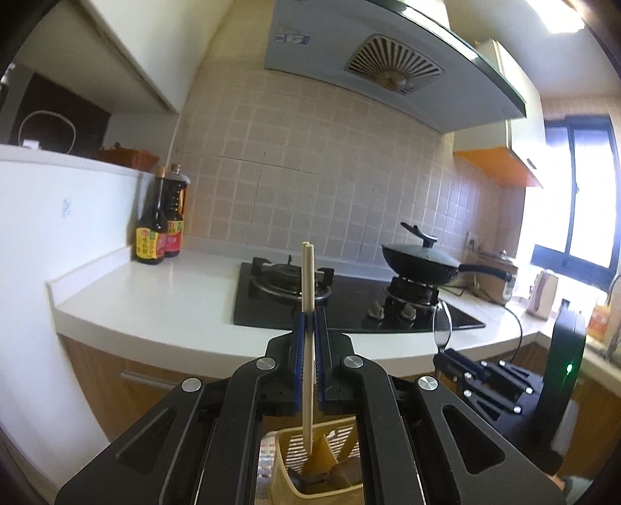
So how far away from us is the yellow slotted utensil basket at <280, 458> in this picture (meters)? Somewhere near 0.136 m.
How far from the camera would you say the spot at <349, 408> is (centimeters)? Roughly 6.5 cm from the viewpoint.
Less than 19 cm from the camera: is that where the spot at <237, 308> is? No.
